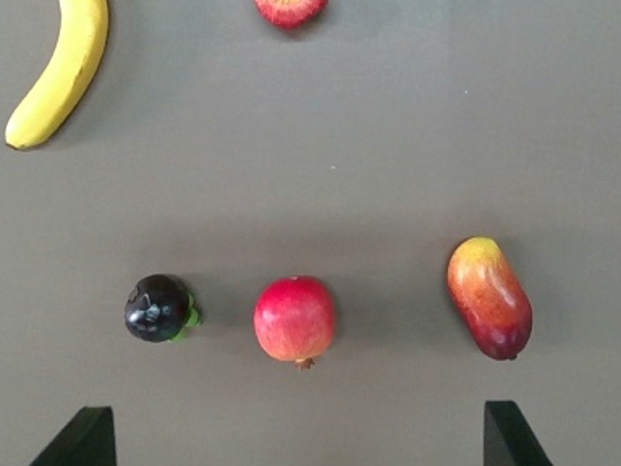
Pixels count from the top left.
Would you say the surface at <181, 212> sits under 90 cm away from the camera? Write 1 for yes and 0 for no. -> 1
At what distance from the camera does the surface at <84, 107> appear? Tell me briefly. -> Estimated at 60.2 cm.
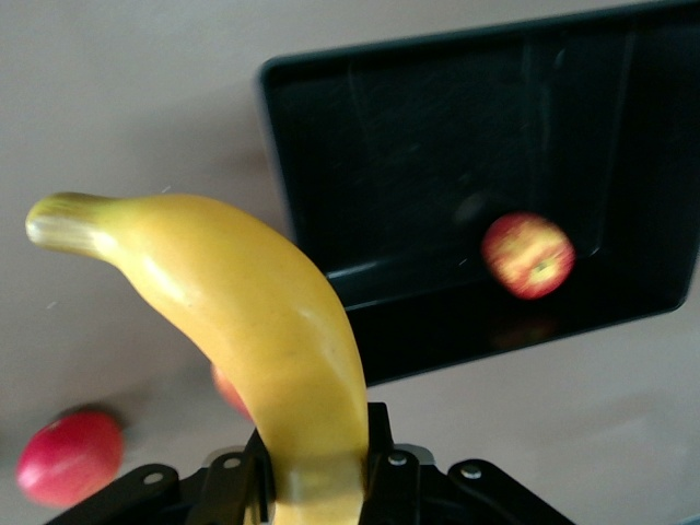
Would you say the surface at <655, 247> sits under 30 cm away from the camera? Write 1 for yes and 0 for no. -> 0
At what distance from the camera does the surface at <654, 418> appear? Tell me briefly. -> Estimated at 61.0 cm.
